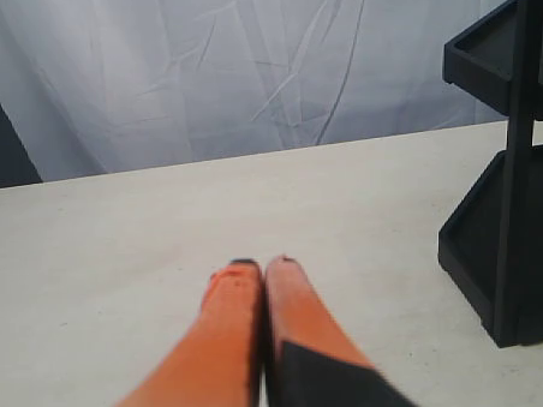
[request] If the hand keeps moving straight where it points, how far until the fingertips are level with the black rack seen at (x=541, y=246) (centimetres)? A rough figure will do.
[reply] Approximately 29 cm.
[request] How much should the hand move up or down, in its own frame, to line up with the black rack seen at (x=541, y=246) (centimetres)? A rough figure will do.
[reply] It's 16 cm down in the gripper's frame.
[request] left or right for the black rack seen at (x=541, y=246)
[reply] Right, no doubt.
